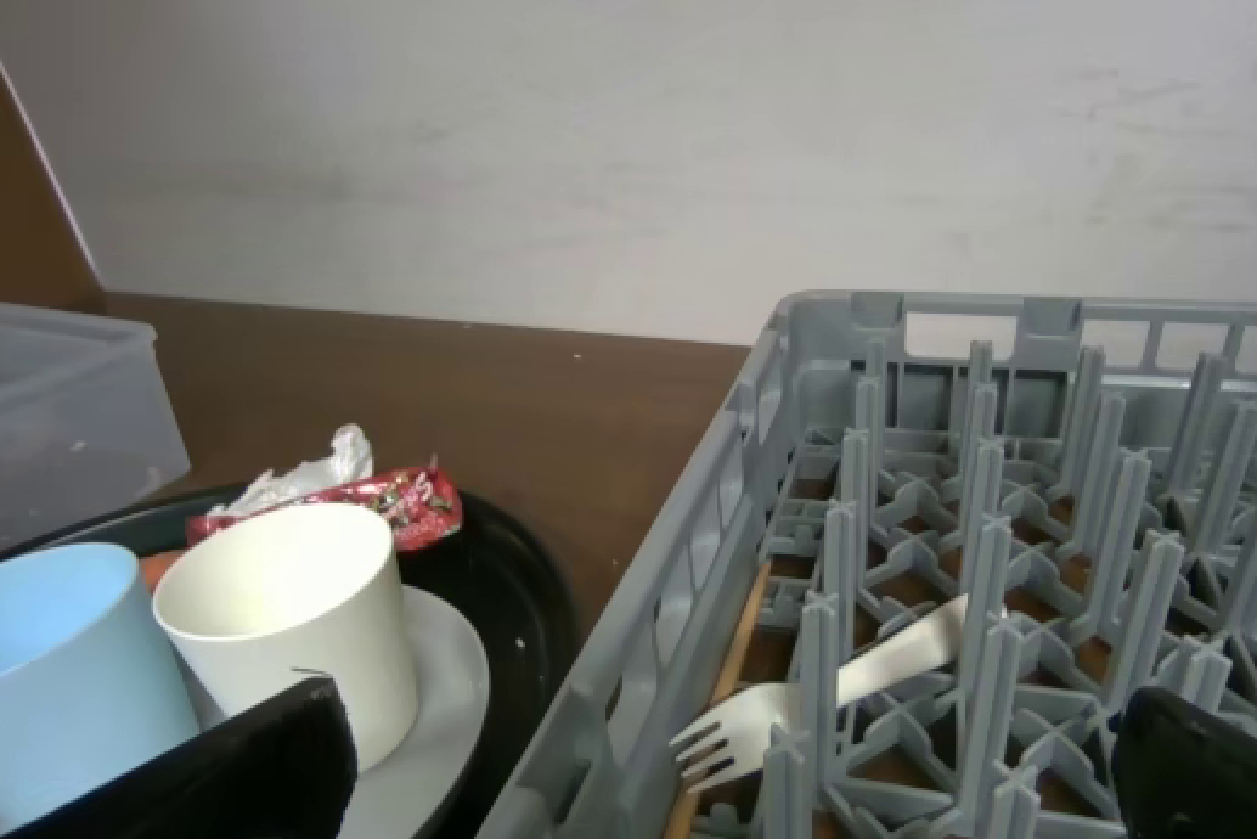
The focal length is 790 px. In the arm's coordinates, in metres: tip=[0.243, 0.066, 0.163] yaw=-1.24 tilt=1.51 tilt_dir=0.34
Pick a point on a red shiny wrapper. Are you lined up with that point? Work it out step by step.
Red shiny wrapper: pixel (414, 497)
Where the gripper would land if lowered straight down: below the picture
Error right in the picture ≈ -0.181 m
Error up in the picture ≈ 0.300 m
Picture right, in the arm's axes = (cos(yaw), sin(yaw)) = (cos(-1.24), sin(-1.24)) = (0.325, -0.946)
Picture up, in the arm's axes = (-sin(yaw), cos(yaw)) = (0.946, 0.325)
Move = error right × picture right + error up × picture up = -0.181 × (0.325, -0.946) + 0.300 × (0.946, 0.325) = (0.225, 0.269) m
Target = tip + move = (0.243, 0.066) + (0.225, 0.269) = (0.468, 0.335) m
Length of the move = √(0.225² + 0.269²) = 0.351 m
Lined up (within 0.02 m)? 0.351 ≥ 0.02, so no
